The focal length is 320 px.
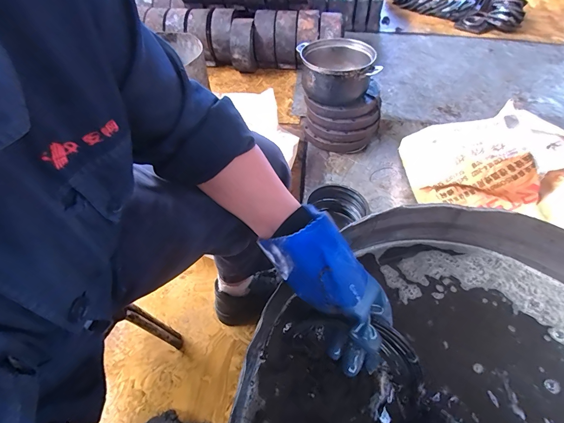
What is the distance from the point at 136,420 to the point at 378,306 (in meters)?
0.558

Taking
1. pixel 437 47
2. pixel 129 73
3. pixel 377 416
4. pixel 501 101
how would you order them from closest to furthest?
pixel 129 73 < pixel 377 416 < pixel 501 101 < pixel 437 47

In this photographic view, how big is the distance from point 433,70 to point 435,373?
1.248 metres

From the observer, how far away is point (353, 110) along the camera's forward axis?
91.8cm

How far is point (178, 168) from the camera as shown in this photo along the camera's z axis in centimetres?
37.2

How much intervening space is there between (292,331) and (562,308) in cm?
37.0

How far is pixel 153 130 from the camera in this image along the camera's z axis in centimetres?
30.6

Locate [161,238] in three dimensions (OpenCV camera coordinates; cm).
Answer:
(-16.0, 3.6, 42.0)

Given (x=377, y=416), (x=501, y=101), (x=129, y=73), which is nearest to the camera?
(x=129, y=73)

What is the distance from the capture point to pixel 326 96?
0.911 meters

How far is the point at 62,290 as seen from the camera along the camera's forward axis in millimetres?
244

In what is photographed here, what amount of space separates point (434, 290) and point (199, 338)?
51.3 cm

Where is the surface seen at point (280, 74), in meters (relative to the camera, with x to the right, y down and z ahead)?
(-0.008, -0.580, 1.340)

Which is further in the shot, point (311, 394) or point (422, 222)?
point (422, 222)

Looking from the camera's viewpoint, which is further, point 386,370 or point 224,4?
point 224,4

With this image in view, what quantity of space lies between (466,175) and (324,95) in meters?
0.433

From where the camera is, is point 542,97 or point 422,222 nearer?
point 422,222

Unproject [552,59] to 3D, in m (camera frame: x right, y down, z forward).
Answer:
(1.088, -0.612, 1.275)

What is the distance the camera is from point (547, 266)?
1.478 feet

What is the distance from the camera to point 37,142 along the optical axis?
0.224 metres

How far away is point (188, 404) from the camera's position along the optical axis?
2.106 feet

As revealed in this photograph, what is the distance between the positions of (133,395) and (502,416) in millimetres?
644

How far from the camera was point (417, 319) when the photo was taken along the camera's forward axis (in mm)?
438
